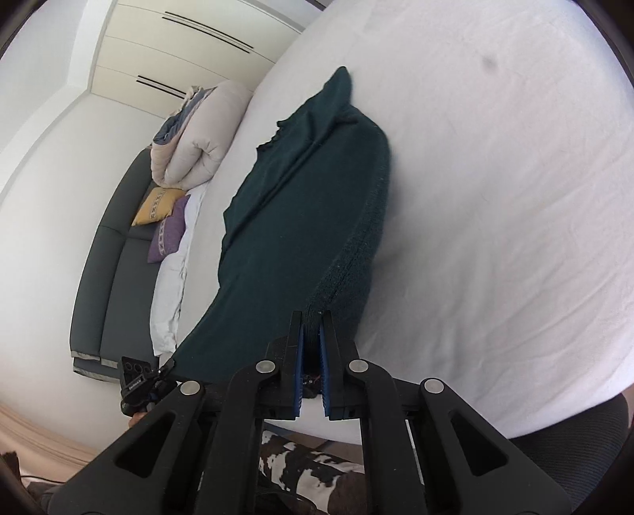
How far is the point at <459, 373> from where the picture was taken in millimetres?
151 mm

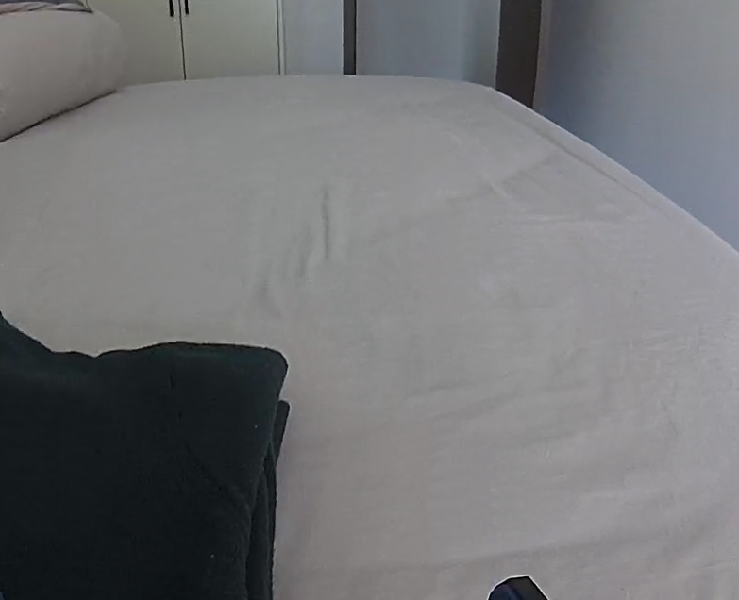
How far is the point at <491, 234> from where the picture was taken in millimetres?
555 mm

